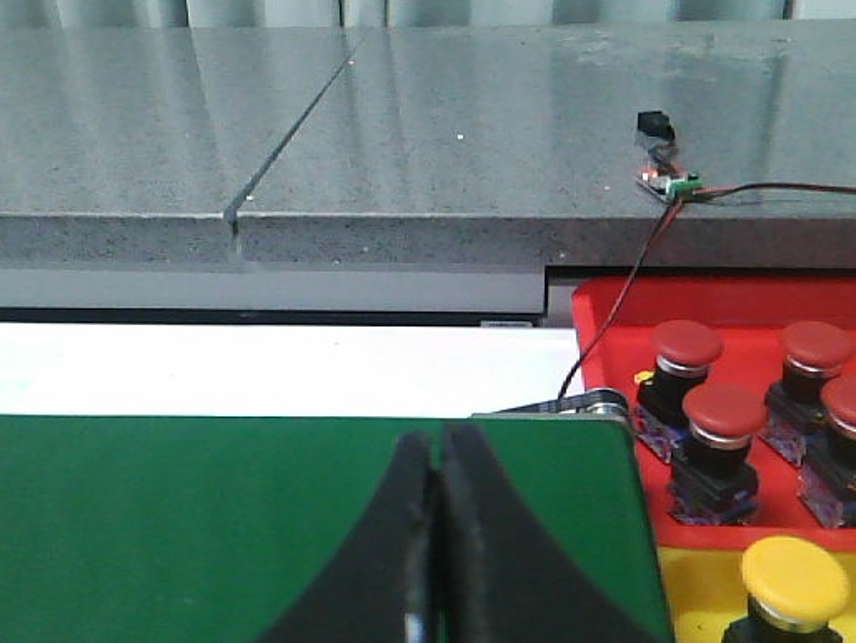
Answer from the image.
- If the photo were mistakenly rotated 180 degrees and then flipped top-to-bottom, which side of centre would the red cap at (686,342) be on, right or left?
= left
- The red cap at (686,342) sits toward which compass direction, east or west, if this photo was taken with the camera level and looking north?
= east
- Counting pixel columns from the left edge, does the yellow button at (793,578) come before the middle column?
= no
